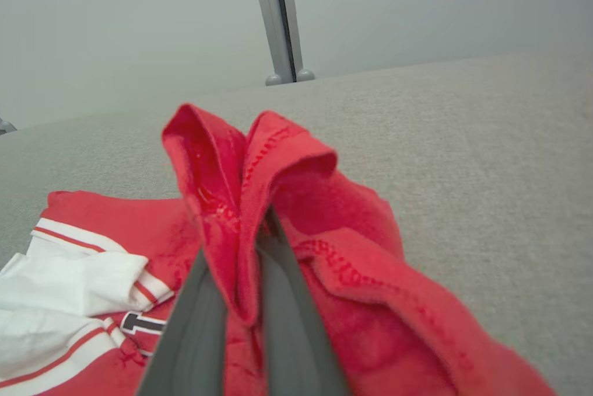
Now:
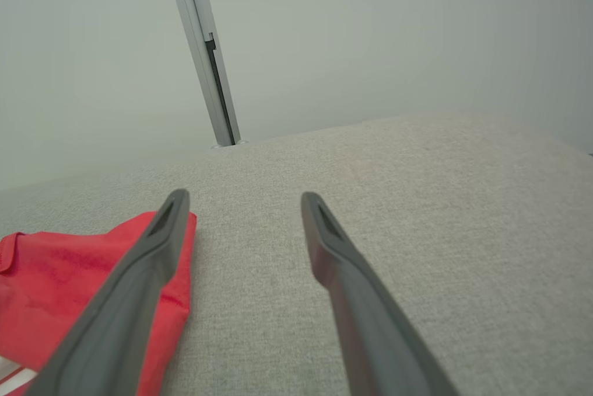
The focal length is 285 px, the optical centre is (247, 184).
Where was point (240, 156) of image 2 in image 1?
[305, 103]
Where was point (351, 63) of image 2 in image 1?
out of view
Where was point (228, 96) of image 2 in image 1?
[293, 14]
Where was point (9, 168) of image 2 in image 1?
[64, 95]
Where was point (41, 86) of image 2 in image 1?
[83, 4]
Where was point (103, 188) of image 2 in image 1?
[147, 135]
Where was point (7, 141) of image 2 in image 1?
[58, 67]
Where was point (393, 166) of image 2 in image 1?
[533, 140]
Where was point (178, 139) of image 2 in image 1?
[231, 67]
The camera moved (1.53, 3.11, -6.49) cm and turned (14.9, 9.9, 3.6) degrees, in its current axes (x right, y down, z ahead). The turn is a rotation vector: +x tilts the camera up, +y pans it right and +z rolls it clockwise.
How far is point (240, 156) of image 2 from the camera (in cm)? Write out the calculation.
Same point in image 1: (305, 103)
Lens distortion: small
Corrected for the turn = (305, 103) rotated by (-14.9, -9.9, -3.6) degrees = (251, 178)
Disparity in y = 178 - 156 = 22 px
Pixels from centre = 178 - 184 = -6 px
Depth = (focal length * move down - pixels from centre * move ahead) / disparity = (285 * 3.11 - (-6) * (-6.49)) / 22 = (886.35 - 38.94) / 22 = 847.41 / 22 = 38.5 cm
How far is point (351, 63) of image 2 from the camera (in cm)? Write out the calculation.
Same point in image 1: out of view, so can't triangulate
Depth ~ 61.8 cm
